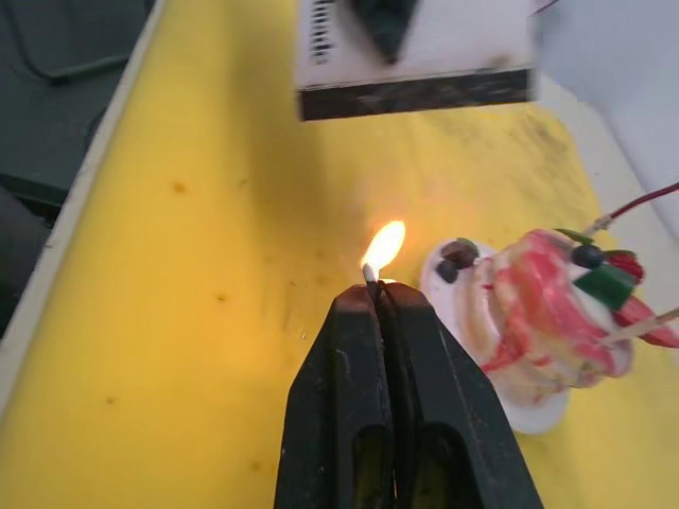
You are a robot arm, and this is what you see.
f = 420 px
point (279, 295) camera depth = 19 centimeters
straight-line distance point (296, 271) to point (499, 268) = 11 centimeters
point (28, 328) depth (from camera) = 14 centimeters
distance camera to point (292, 232) = 21 centimeters
closer to viewer point (499, 268) vs point (137, 153) = point (137, 153)
point (255, 237) depth estimate = 20 centimeters
spatial distance point (292, 232) to point (28, 328) = 12 centimeters
